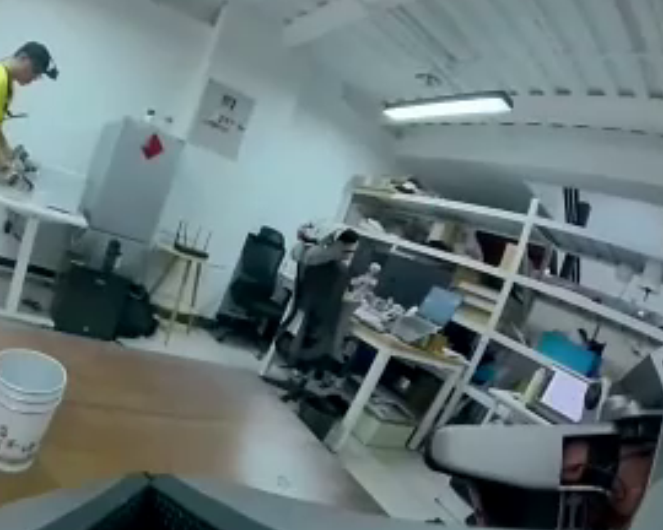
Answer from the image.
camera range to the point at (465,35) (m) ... 2.87
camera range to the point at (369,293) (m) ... 3.35
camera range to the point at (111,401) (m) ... 0.45
